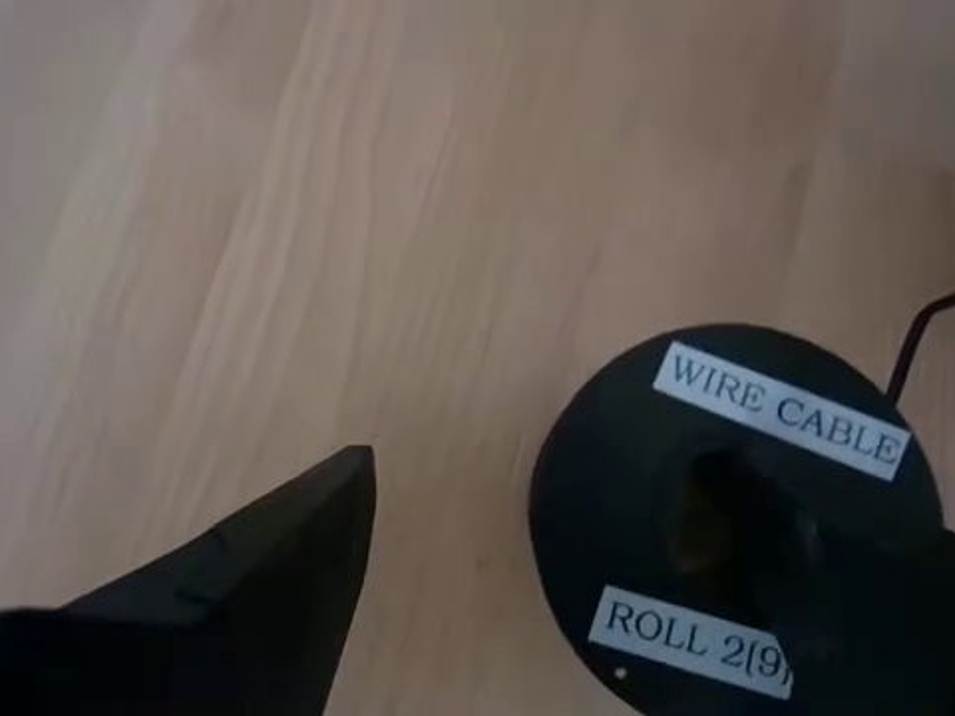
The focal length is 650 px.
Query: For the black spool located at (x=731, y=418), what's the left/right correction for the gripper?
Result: It comes to 1.1 inches right.
